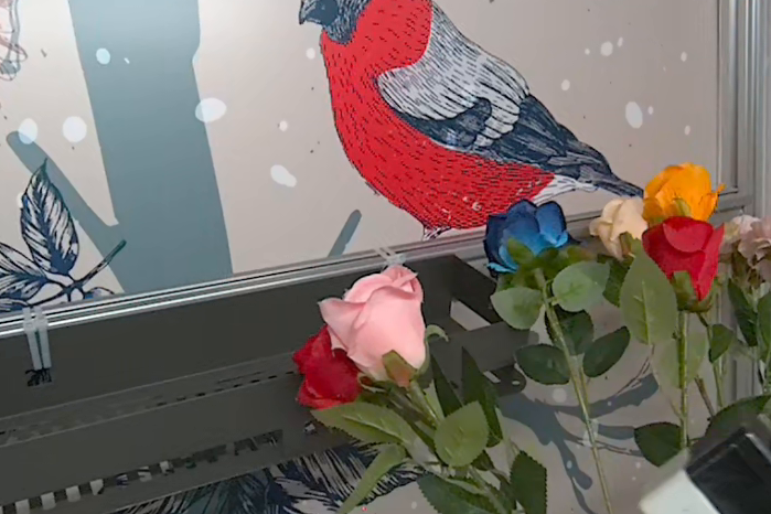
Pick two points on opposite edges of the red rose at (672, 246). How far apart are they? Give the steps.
Physical span ≈ 5.0 cm
Opposite edges: (644, 234), (717, 267)
Span in the image = √((717 − 644)² + (267 − 234)²) = 80 px
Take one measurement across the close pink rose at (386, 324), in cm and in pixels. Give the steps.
Physical span ≈ 4.8 cm
Opposite edges: (338, 344), (422, 310)
Span in the image = √((422 − 338)² + (344 − 310)²) = 91 px
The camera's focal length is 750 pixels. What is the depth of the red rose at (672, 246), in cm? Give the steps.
Depth = focal length × physical span ÷ span in the image = 750 × 5.0 ÷ 80 = 46.9 cm
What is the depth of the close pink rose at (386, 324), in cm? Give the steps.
Depth = focal length × physical span ÷ span in the image = 750 × 4.8 ÷ 91 = 39.6 cm
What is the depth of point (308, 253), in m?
0.649
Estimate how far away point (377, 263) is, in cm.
61.4
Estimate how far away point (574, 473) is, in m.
0.821
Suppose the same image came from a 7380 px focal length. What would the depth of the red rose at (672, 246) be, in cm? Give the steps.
Depth = focal length × physical span ÷ span in the image = 7380 × 5.0 ÷ 80 = 461.2 cm
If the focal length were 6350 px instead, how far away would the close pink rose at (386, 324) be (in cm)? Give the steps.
Depth = focal length × physical span ÷ span in the image = 6350 × 4.8 ÷ 91 = 334.9 cm
